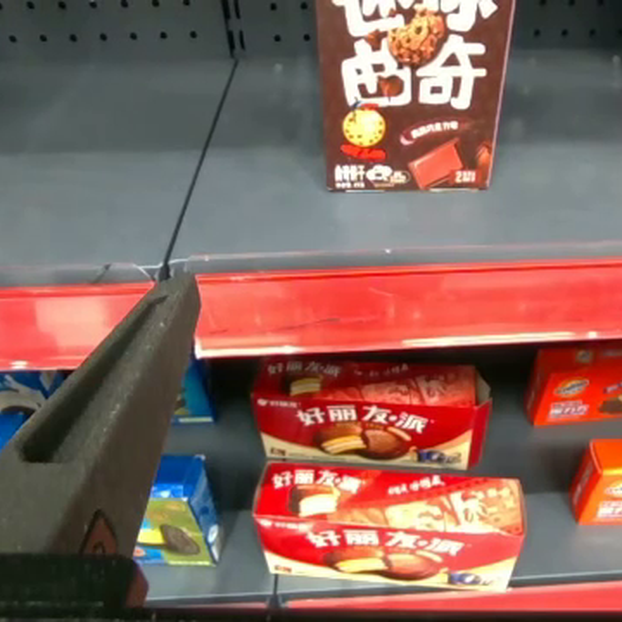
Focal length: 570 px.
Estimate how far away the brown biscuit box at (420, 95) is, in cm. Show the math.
True span ≈ 9.0 cm
Endpoints: (322, 95), (501, 95)
Span in pixels = 501 - 322 = 179 px
Distance from the camera = focal length × true span / span in pixels = 570 × 9.0 / 179 = 28.7 cm
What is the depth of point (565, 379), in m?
0.656
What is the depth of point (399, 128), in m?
0.296
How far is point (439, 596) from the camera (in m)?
0.559
